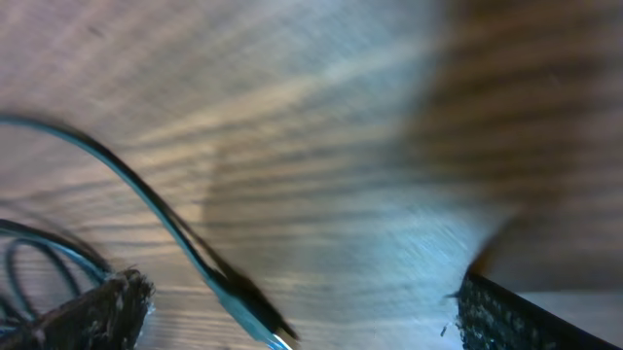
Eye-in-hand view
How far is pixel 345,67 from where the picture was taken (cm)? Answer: 7.9 cm
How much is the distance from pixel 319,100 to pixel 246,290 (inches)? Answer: 3.5 in
